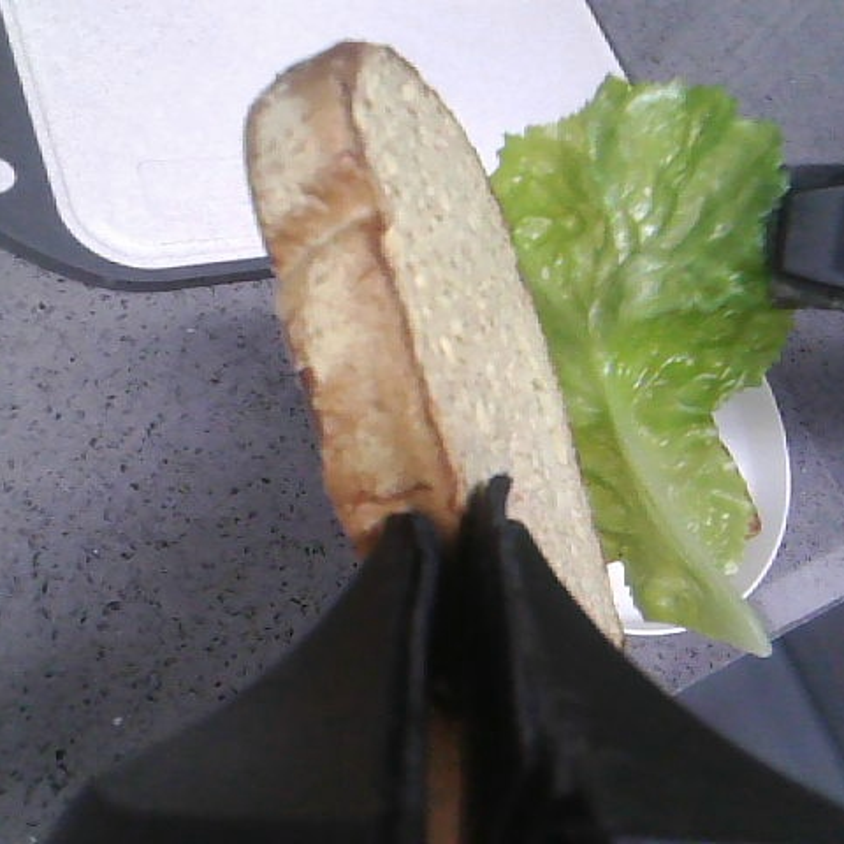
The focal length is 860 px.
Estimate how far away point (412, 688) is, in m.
0.073
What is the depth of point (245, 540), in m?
0.287
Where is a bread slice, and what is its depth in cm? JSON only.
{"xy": [401, 299], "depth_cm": 11.3}
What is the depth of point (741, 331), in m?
0.253
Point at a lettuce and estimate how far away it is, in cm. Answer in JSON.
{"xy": [640, 201], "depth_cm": 23.6}
